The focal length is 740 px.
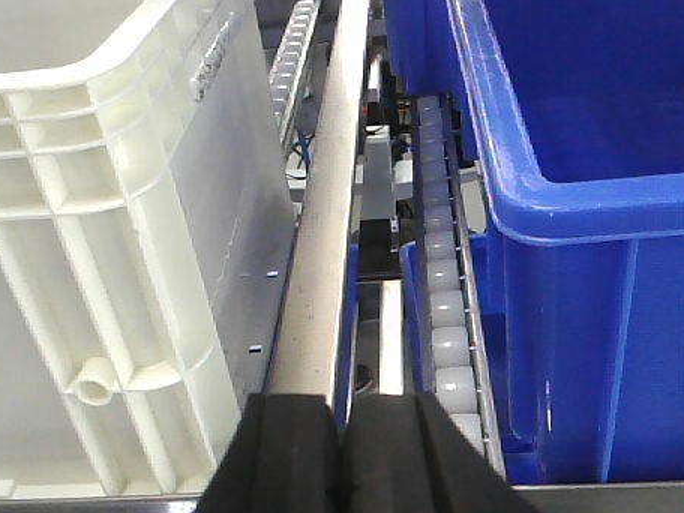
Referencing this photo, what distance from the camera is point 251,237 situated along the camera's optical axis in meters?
0.49

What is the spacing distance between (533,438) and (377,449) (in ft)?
0.84

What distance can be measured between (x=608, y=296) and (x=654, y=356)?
39 mm

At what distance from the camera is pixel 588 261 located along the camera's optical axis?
25.0cm

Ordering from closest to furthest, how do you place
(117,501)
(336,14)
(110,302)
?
(110,302), (117,501), (336,14)

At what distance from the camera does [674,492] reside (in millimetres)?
311

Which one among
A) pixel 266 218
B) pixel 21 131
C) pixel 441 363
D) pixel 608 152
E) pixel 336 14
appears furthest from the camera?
pixel 336 14

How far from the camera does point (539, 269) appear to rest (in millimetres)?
258

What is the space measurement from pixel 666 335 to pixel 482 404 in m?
0.13

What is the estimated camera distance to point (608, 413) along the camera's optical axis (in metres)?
0.29

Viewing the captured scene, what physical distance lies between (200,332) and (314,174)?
11.82 inches

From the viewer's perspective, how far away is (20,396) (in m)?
0.34

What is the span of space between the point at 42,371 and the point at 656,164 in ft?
1.50

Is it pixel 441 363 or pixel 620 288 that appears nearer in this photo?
pixel 620 288

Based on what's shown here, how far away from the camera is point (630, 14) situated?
0.65m

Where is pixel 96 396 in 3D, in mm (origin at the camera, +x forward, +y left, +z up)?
(318, 105, -60)

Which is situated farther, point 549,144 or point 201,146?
point 549,144

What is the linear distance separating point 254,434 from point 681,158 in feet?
1.78

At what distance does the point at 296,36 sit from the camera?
1.06 m

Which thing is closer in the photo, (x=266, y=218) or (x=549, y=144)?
(x=266, y=218)

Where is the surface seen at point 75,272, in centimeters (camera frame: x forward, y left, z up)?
(27.9, 10.0, -0.6)

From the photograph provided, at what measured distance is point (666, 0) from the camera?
635 millimetres

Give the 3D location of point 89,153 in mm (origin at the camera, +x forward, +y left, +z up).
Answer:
(255, 87, 36)
